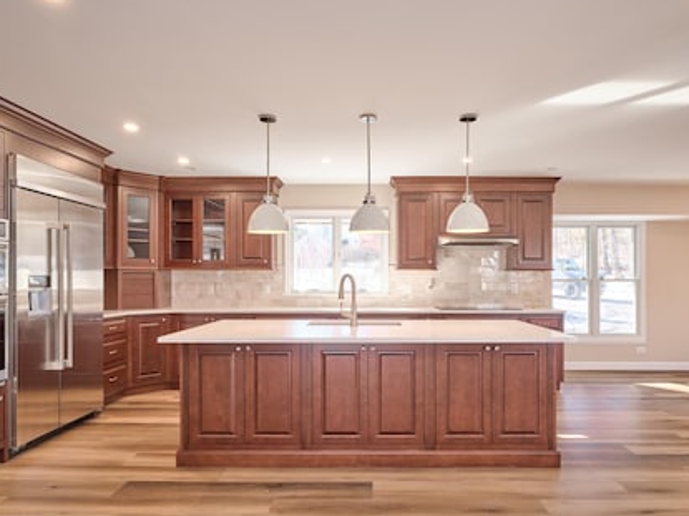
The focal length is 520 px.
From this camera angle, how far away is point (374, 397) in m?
3.41

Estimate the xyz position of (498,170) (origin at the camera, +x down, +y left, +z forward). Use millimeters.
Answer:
(-928, -1632, 5474)

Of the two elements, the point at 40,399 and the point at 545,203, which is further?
the point at 545,203

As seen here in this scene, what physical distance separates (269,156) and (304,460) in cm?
285

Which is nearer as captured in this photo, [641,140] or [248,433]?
[248,433]

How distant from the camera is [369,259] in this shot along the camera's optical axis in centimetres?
632

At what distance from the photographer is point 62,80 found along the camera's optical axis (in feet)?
10.2

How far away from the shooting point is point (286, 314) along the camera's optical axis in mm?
5725

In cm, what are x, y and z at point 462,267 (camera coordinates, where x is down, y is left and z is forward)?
(12, -142, 622)

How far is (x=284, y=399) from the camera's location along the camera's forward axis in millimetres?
3427

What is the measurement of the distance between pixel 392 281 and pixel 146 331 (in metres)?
2.79

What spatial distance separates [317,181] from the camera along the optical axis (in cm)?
621

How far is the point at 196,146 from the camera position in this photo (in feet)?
15.1

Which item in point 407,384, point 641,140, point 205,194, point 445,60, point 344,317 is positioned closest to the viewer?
point 445,60

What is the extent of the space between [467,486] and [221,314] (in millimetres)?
3499

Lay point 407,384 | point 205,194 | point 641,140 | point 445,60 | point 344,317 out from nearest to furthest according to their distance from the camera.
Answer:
point 445,60 < point 407,384 < point 641,140 < point 344,317 < point 205,194

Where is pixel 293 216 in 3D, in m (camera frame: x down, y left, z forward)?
(-0.51, 0.62, 6.43)

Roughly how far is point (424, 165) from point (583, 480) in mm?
3205

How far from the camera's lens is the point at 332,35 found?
2470 mm

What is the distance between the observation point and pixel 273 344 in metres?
3.42

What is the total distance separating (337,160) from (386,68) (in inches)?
87.9

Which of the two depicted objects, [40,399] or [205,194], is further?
[205,194]

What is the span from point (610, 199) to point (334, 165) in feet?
11.4
